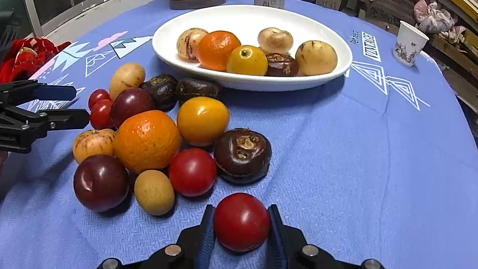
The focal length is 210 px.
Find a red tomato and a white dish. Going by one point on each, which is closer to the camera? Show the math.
Red tomato: pixel (241, 221), depth ≈ 10.0 cm
White dish: pixel (339, 72), depth ≈ 17.5 cm
Compare the depths: 10.0 < 17.5
Closer: red tomato
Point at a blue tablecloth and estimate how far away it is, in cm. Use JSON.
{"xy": [363, 174], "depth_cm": 14.9}
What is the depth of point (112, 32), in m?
0.35
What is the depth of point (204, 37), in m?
0.19
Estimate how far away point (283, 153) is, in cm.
16.0
